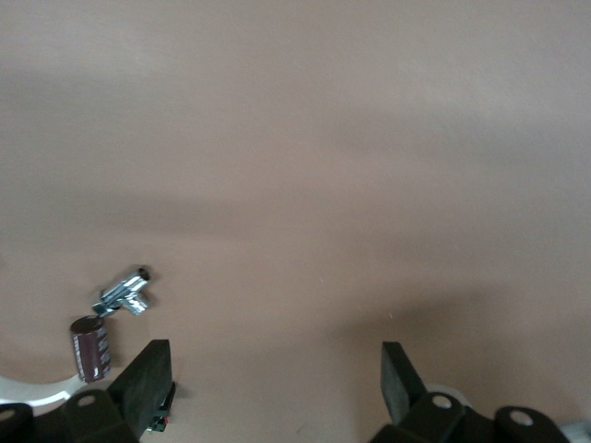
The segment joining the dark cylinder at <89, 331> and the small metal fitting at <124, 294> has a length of 2.2 inches.
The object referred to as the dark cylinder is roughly 2.6 inches long.
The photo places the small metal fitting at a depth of 13.2 inches.
